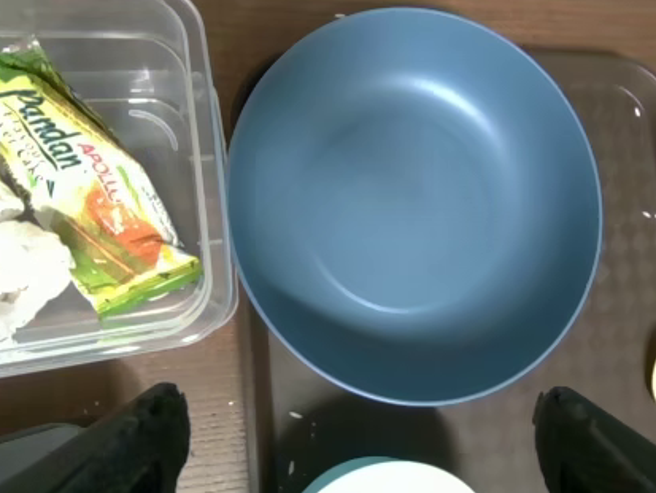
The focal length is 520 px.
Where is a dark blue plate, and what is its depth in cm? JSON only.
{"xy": [415, 190], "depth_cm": 30.9}
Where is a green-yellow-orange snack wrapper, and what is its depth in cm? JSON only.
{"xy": [77, 177], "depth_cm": 24.6}
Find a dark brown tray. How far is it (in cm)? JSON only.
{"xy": [316, 427], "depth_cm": 28.1}
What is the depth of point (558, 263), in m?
0.293
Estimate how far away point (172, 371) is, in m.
0.269
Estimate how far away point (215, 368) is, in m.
0.274
